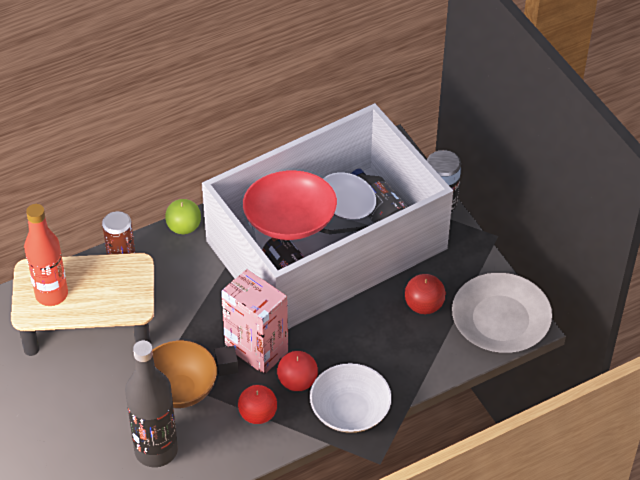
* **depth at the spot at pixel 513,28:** 3.03m
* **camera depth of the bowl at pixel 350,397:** 2.99m
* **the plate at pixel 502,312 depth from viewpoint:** 3.11m
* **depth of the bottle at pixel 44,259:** 2.91m
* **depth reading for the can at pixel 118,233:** 3.06m
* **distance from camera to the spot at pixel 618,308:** 3.08m
